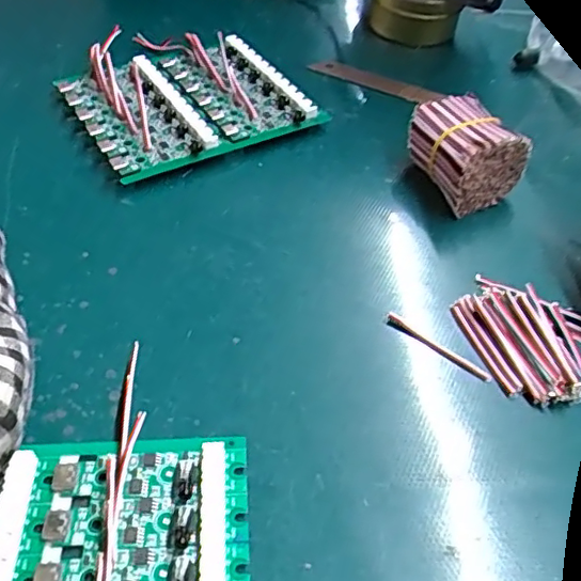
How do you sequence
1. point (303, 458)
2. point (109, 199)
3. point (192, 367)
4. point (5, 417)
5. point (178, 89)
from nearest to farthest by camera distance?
point (5, 417)
point (303, 458)
point (192, 367)
point (109, 199)
point (178, 89)

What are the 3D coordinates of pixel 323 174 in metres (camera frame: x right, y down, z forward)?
(0.017, -0.062, 0.325)

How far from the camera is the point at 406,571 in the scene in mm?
191

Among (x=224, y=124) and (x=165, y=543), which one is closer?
(x=165, y=543)

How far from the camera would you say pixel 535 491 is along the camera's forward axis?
21.1 cm

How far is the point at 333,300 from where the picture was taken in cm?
26.3

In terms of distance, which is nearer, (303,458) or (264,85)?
(303,458)

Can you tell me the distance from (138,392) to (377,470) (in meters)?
0.092

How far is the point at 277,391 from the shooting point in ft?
0.766

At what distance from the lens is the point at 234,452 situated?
0.212m

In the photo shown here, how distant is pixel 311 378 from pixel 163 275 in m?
0.084

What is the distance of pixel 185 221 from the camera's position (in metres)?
0.298

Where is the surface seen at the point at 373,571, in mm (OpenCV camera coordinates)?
(26, 88, 191)

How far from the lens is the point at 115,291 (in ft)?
0.865

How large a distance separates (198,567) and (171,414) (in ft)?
0.188

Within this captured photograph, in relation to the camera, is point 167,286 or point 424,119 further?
point 424,119

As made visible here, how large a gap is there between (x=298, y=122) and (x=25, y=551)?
0.242m

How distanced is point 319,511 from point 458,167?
169 millimetres

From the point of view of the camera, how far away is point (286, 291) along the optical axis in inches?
10.51

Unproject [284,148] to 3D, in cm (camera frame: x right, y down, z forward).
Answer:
(-0.3, -7.8, 33.5)

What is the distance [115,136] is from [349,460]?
0.681ft

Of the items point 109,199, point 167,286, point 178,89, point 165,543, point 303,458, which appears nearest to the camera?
point 165,543

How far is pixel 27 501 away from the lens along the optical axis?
0.197 m
